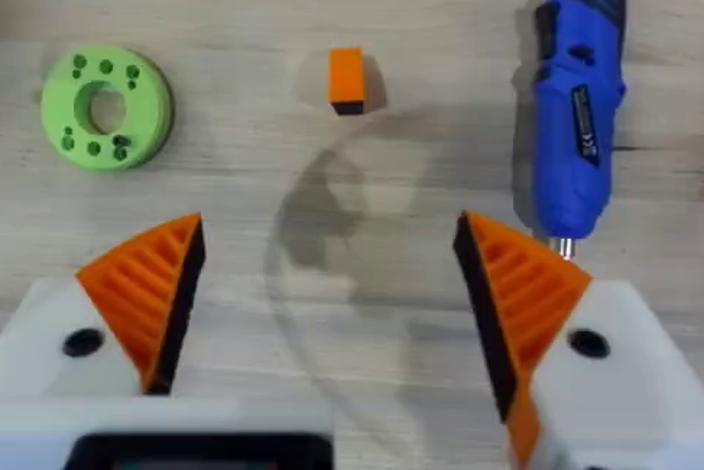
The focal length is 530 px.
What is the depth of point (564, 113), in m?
0.33
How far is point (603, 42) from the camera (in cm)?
32.4
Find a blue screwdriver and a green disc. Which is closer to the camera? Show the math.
Blue screwdriver: pixel (581, 13), depth ≈ 32.5 cm
Green disc: pixel (96, 67), depth ≈ 36.6 cm
Depths: 32.5 < 36.6
Closer: blue screwdriver
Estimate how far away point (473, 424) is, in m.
0.39
